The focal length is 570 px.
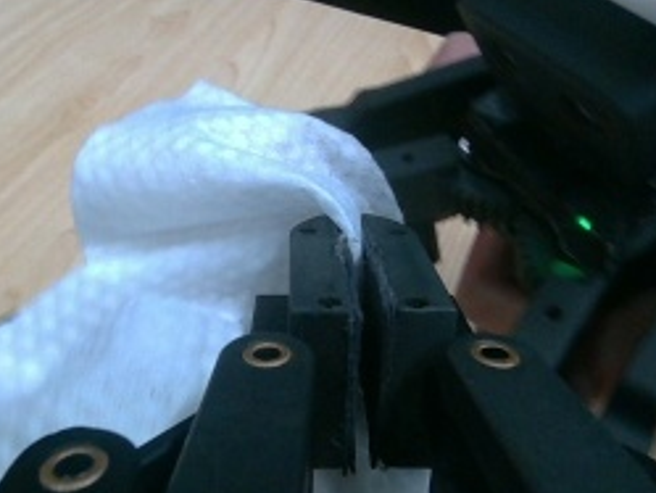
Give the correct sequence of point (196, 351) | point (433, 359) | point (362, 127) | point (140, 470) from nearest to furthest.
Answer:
1. point (140, 470)
2. point (433, 359)
3. point (196, 351)
4. point (362, 127)

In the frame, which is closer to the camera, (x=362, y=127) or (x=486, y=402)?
(x=486, y=402)

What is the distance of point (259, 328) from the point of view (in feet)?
0.281

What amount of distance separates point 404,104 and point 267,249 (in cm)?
6.0

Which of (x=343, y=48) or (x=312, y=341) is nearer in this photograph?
(x=312, y=341)

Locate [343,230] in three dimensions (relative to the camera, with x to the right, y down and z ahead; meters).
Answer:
(0.003, -0.003, 0.102)

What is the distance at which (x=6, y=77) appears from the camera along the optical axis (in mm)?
344

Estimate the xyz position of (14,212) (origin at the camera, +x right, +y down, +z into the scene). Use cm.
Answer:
(-15.7, -1.7, 27.5)

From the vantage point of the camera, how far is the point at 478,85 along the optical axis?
142 millimetres

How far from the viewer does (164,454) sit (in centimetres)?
6.4

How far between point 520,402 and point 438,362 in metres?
0.013

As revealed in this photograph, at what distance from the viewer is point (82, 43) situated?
37.5 centimetres

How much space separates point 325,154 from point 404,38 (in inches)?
12.85

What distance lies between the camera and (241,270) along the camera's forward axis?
10.7cm

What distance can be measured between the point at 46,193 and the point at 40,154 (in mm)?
32

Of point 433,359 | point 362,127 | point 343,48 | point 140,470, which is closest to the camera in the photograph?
point 140,470

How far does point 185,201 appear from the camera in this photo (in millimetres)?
105

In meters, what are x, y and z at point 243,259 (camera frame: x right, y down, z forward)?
(-0.016, 0.002, 0.107)

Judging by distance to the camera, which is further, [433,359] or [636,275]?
[636,275]

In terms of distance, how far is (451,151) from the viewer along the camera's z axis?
0.450 ft

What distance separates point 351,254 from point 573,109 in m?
0.045

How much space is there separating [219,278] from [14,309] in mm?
178

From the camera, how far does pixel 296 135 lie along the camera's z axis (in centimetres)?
11.8
